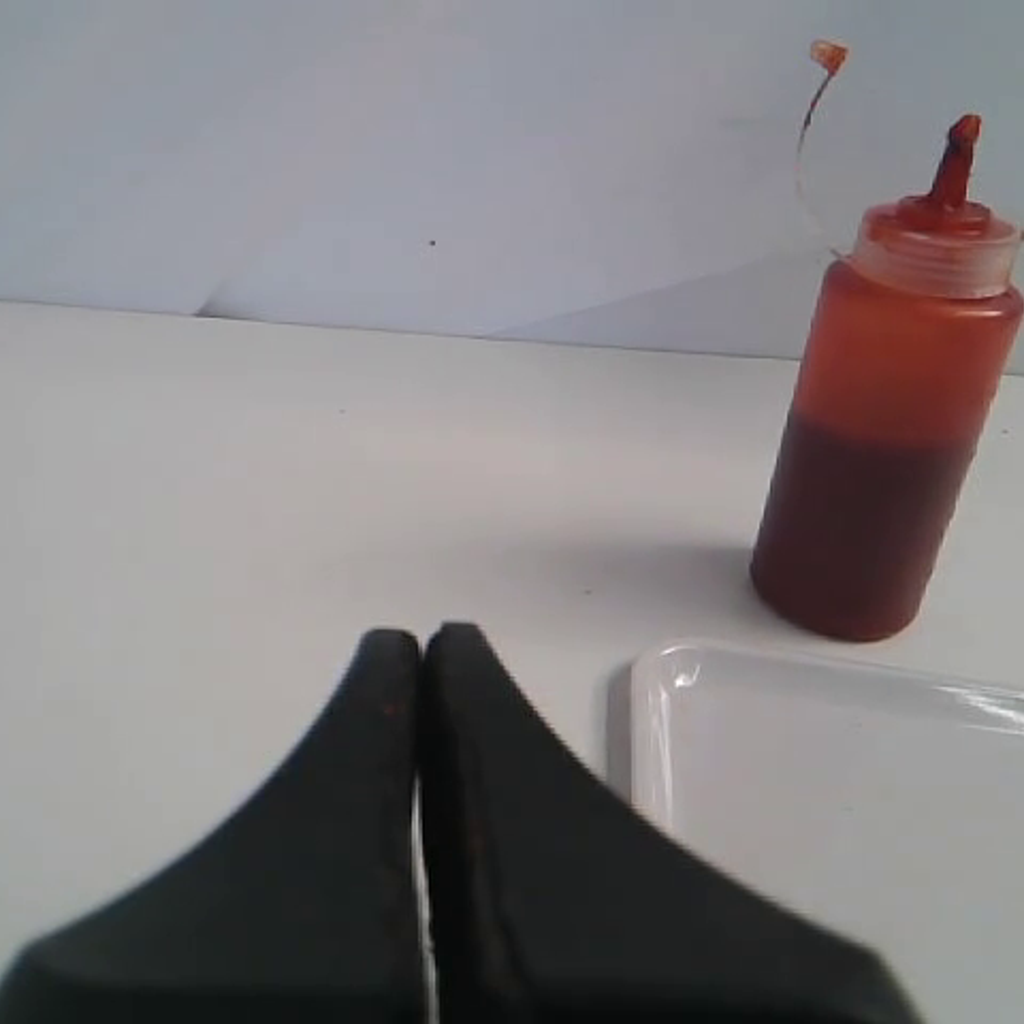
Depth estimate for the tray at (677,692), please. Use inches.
16.0 inches.
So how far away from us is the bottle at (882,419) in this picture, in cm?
39.3 centimeters.
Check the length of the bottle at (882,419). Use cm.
19.3 centimeters.
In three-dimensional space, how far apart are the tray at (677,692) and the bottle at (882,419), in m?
0.128 meters.
